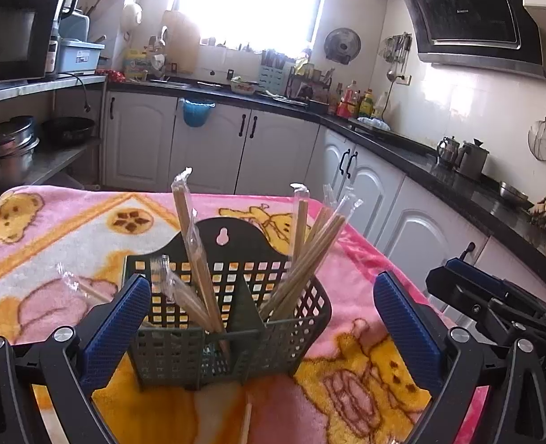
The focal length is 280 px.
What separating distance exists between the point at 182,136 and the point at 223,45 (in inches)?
33.67

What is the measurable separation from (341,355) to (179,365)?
0.662 ft

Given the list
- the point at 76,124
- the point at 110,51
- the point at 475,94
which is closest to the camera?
the point at 475,94

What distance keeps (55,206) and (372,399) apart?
61.4 cm

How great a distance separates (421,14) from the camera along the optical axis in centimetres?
106.3

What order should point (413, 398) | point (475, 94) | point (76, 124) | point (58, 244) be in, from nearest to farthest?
1. point (413, 398)
2. point (58, 244)
3. point (475, 94)
4. point (76, 124)

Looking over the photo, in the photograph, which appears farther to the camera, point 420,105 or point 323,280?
point 420,105

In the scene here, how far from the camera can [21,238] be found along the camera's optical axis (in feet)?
1.03

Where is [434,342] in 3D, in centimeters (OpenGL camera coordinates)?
(5.2, -3.9, -7.1)

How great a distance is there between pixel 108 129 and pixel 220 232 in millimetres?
1461

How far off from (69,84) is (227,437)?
3.974 feet

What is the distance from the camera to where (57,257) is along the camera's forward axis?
12.52 inches

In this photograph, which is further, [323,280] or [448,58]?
[448,58]

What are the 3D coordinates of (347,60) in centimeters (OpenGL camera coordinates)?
(59.1, 122.6, -180.2)

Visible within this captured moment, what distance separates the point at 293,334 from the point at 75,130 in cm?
134.7

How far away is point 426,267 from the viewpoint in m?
0.70

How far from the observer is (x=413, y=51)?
4.665 feet

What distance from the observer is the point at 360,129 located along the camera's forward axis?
130.2 cm

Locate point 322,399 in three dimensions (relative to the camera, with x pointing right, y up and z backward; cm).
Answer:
(5.8, -19.8, -25.8)

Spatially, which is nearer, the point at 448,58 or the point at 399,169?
the point at 399,169

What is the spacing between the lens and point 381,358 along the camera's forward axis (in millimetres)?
324

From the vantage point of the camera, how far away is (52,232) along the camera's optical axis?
358mm

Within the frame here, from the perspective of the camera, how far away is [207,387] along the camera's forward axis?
0.793 feet
